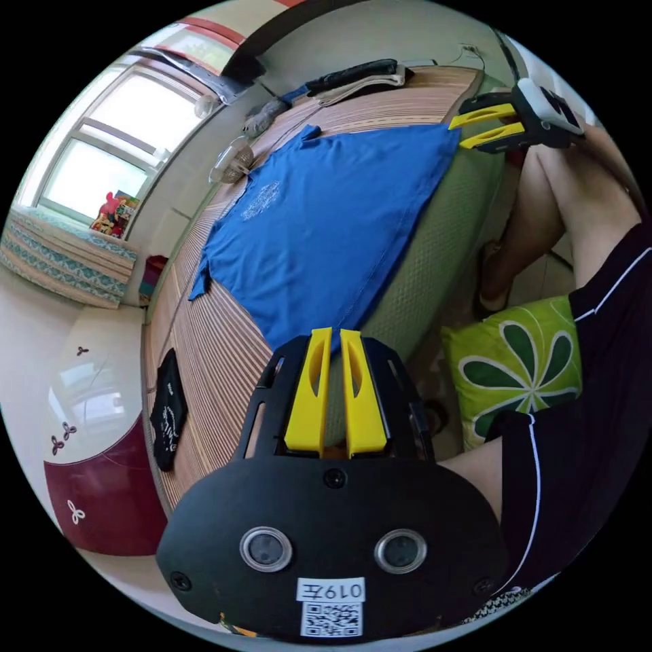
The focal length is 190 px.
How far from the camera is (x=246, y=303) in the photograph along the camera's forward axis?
18.01 inches

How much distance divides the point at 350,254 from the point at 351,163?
0.32 meters

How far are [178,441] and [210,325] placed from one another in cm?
55.6

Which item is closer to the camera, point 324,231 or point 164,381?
point 324,231

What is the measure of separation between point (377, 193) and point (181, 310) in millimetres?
1044

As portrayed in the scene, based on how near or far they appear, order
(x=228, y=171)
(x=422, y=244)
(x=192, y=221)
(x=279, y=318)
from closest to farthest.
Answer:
1. (x=422, y=244)
2. (x=279, y=318)
3. (x=228, y=171)
4. (x=192, y=221)

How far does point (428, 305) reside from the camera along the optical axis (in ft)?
1.05

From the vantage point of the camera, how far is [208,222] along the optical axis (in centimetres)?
105.8

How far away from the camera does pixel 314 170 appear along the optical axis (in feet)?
1.57

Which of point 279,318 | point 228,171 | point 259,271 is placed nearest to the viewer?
point 279,318

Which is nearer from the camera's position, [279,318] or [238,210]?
[279,318]

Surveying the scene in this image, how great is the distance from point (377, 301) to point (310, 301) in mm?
129

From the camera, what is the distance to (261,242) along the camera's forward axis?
51.3 centimetres

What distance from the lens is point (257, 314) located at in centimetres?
42.2

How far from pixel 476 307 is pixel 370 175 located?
28.10 inches

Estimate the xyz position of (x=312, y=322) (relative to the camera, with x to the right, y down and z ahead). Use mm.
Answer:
(-30, -16, 350)

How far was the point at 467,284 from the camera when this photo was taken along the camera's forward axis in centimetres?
75.1

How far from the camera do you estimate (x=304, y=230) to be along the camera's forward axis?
1.403 ft

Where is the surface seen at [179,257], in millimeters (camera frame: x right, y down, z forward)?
(-1372, -683, 1365)

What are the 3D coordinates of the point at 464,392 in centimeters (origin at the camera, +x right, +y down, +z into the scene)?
(27.8, 12.5, 32.2)

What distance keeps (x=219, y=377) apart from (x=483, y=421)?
64.1 centimetres

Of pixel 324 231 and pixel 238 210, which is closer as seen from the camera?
pixel 324 231

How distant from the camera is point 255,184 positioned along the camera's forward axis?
710 millimetres
